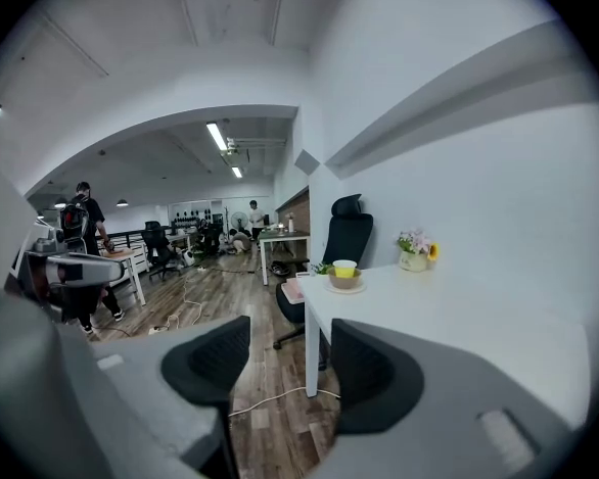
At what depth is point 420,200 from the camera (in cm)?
62.9

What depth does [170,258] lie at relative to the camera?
249.6 cm

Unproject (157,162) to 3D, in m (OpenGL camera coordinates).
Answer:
(-4.840, 2.691, -3.801)

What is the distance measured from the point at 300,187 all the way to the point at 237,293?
6.091 feet

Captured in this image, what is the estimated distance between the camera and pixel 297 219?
10.494 feet

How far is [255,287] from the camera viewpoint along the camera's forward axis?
2197 mm

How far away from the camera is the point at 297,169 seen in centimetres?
241.1

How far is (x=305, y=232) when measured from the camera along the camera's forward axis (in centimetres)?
263.2

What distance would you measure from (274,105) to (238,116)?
0.434 m

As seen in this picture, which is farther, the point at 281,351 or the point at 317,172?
the point at 317,172

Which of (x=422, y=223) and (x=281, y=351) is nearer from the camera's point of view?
(x=422, y=223)

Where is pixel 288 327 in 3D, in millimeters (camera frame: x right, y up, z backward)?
(-94, -825, -1325)

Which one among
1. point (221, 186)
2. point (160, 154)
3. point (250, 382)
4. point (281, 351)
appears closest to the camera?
point (250, 382)

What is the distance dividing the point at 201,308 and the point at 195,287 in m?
0.753

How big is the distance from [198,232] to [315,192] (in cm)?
393.6

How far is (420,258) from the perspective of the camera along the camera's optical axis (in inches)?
22.20

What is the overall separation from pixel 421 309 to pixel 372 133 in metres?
0.915

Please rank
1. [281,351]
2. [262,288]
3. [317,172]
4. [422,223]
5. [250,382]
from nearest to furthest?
1. [422,223]
2. [250,382]
3. [281,351]
4. [317,172]
5. [262,288]

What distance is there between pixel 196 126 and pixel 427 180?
4.251 meters

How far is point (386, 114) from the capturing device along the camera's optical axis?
568 mm

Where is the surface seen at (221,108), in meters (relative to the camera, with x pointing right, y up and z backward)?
(-0.780, 1.348, -1.187)

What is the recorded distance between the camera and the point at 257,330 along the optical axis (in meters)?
1.275

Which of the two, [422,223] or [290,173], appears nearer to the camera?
[422,223]
